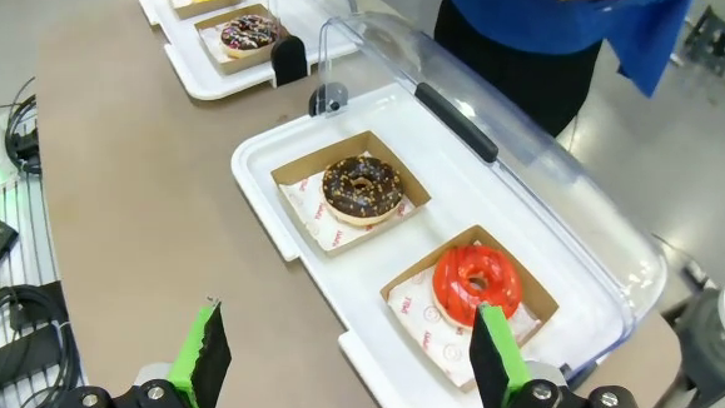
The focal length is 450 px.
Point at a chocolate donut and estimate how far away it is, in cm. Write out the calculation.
Position in the image: (362, 188)
Endpoints: (326, 200), (401, 181)
Size in pixels = sqrt((401 - 326)**2 + (200 - 181)**2) = 77 px
Physical size ~ 9.0 cm
Distance from the camera = focal length * physical size / size in pixels = 450 * 9.0 / 77 = 52.6 cm
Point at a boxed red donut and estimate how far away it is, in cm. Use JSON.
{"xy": [443, 341], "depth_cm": 43.1}
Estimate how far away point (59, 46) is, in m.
0.771
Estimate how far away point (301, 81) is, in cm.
68.1
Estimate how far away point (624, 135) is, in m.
1.934
